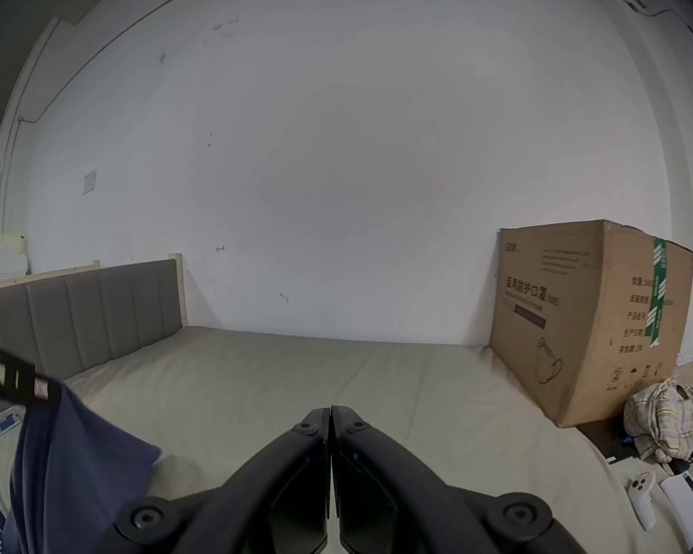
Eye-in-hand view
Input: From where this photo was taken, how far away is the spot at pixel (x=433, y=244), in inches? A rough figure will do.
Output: About 41 inches
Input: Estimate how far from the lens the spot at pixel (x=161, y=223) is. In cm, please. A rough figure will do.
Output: About 121 centimeters
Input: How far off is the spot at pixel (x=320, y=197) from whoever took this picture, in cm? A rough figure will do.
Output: About 108 centimeters
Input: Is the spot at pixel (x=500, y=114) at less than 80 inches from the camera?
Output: Yes
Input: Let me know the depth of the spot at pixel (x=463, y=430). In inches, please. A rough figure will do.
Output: About 19 inches
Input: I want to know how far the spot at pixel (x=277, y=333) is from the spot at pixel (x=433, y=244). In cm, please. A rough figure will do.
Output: About 80 centimeters
